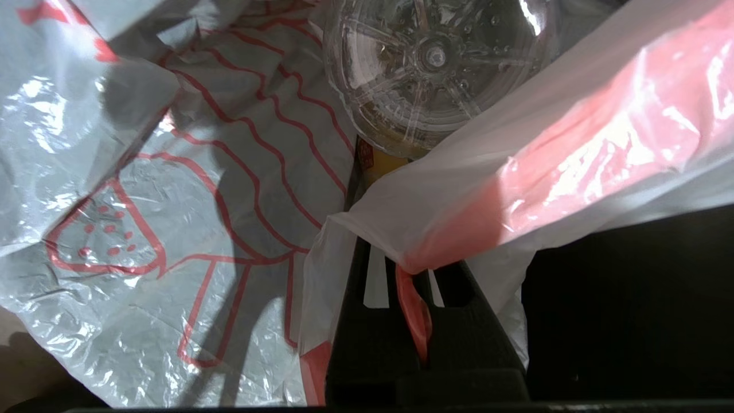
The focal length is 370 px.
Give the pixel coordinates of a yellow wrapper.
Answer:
[383,164]

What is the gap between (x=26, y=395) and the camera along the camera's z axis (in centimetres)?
49.6

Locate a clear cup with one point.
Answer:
(427,63)
